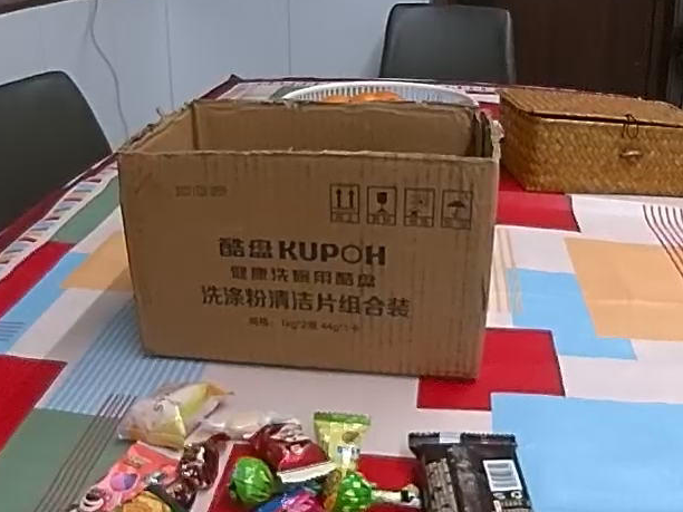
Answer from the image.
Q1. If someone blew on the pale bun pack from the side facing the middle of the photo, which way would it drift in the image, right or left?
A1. Left.

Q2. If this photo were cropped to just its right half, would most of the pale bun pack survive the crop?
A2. No.

